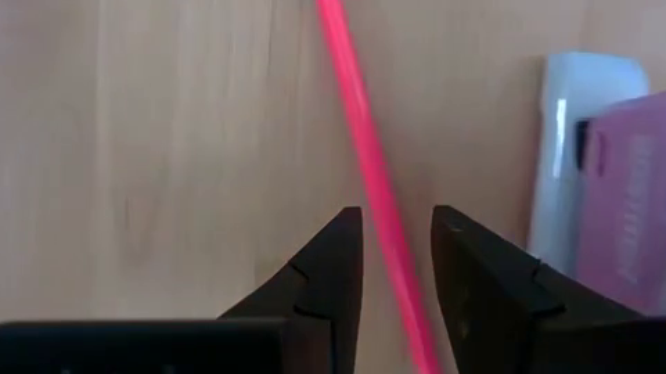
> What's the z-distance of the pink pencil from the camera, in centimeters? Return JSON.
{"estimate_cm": 13.2}
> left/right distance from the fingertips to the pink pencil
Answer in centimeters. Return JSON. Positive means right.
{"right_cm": -0.2}
